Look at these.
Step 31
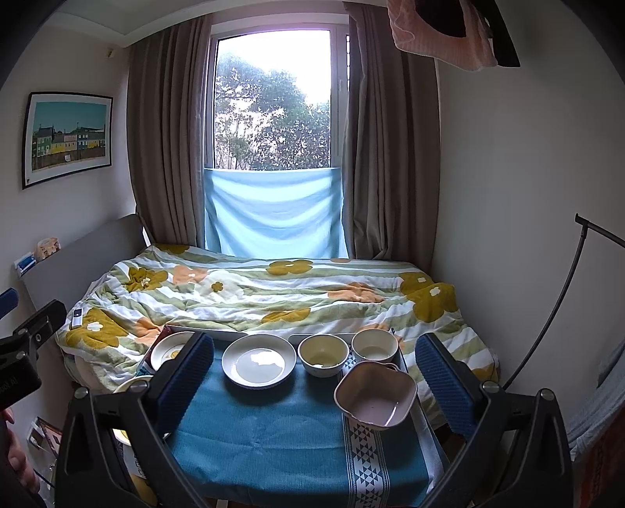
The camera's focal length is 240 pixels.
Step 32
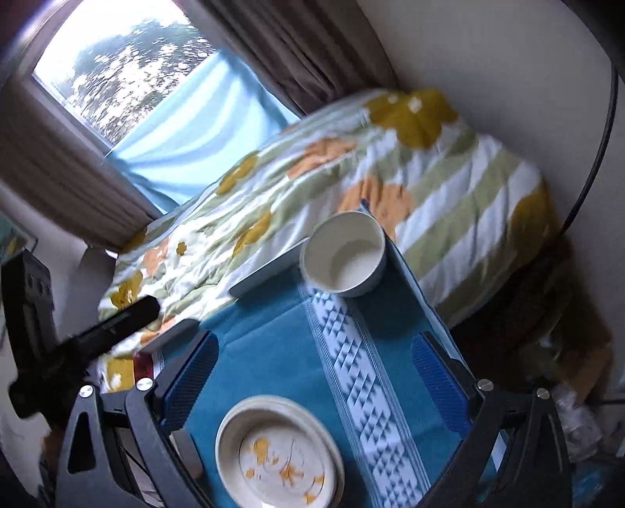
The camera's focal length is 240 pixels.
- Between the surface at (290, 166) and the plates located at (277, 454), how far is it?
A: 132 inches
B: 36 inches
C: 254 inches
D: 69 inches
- B: 36 inches
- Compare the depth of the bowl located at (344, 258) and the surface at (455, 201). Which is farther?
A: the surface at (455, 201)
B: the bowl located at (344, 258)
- A: the surface at (455, 201)
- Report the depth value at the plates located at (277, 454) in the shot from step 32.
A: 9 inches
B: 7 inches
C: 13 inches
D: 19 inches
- A: 9 inches
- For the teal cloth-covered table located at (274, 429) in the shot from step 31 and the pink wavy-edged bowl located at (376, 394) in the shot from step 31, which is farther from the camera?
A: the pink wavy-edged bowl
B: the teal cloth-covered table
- A: the pink wavy-edged bowl
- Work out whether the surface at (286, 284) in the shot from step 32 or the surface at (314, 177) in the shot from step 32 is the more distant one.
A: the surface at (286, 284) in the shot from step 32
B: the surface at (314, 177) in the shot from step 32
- B: the surface at (314, 177) in the shot from step 32
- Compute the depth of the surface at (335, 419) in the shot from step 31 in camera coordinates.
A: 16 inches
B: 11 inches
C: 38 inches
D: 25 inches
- A: 16 inches
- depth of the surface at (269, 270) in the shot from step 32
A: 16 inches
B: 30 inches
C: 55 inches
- A: 16 inches
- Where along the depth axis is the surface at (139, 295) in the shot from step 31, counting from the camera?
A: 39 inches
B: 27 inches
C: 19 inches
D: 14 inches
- A: 39 inches
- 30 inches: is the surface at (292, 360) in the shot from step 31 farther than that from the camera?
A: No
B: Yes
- A: No
